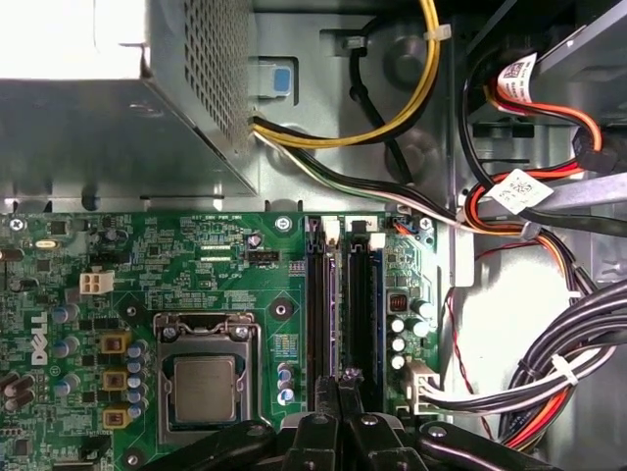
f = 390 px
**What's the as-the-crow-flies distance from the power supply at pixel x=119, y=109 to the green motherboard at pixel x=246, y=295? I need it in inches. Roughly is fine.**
approx 5 in

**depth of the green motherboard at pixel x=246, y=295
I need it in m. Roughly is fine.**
That's 0.20 m.

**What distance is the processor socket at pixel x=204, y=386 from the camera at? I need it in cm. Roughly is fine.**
Depth: 19 cm.

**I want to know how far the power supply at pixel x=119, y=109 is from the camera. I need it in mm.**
That's 68 mm.

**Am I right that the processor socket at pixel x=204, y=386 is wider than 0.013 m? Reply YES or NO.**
YES

